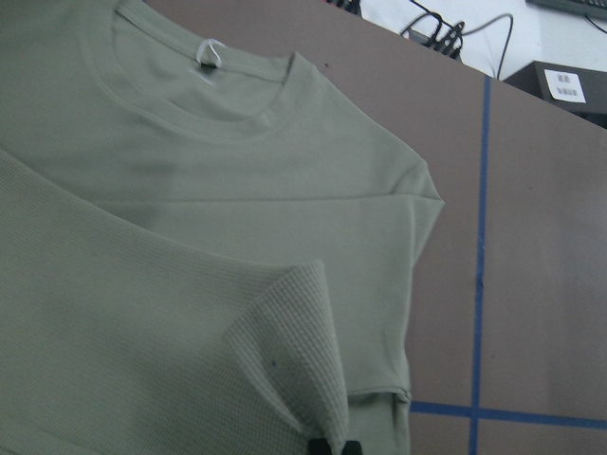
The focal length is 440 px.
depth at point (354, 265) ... 411 millimeters
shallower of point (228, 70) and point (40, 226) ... point (40, 226)
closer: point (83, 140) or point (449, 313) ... point (83, 140)
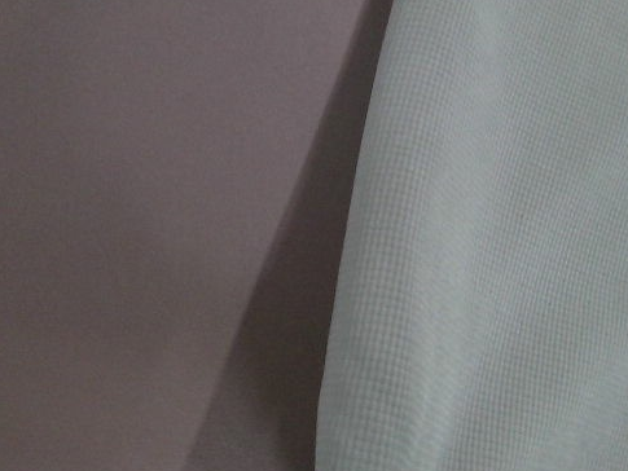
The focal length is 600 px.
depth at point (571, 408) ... 207 millimeters
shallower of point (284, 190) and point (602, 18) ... point (284, 190)
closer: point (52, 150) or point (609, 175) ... point (52, 150)
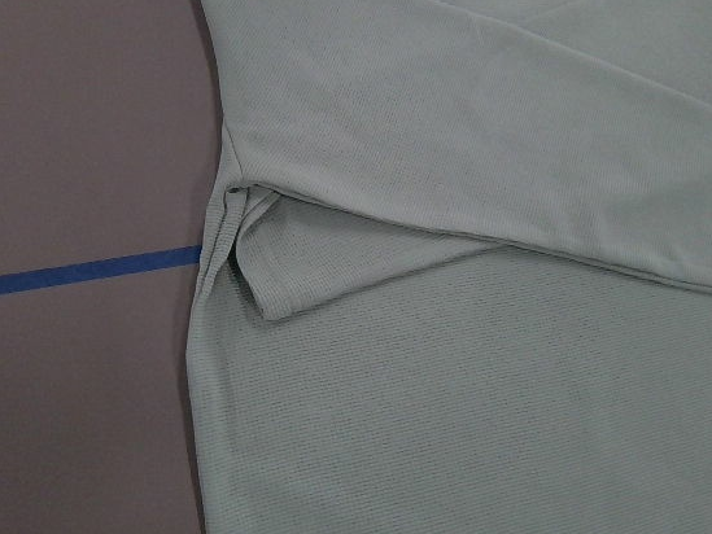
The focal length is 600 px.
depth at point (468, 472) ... 315 millimeters
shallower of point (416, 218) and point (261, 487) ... point (261, 487)
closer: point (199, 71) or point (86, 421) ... point (86, 421)
